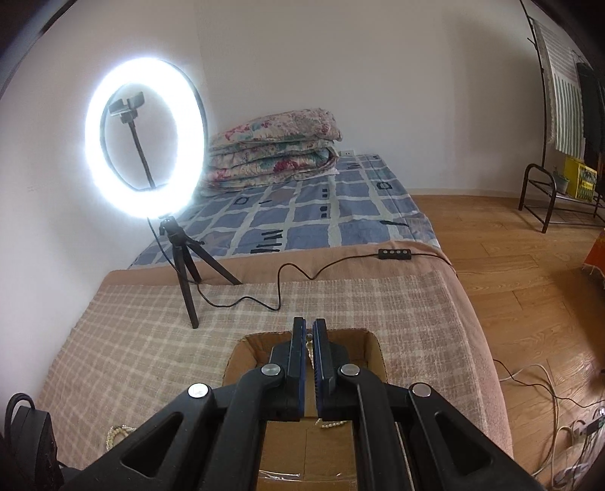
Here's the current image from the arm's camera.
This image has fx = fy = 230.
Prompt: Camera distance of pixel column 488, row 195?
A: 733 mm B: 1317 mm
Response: B

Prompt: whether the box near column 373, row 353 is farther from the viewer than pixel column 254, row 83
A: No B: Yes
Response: A

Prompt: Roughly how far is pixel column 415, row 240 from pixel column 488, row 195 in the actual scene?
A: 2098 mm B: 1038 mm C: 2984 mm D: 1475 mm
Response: D

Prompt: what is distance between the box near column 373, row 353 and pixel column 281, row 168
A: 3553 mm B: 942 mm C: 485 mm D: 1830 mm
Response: B

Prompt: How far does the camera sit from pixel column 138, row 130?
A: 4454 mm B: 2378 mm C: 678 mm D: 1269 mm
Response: C

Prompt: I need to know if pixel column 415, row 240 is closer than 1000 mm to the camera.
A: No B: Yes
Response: B

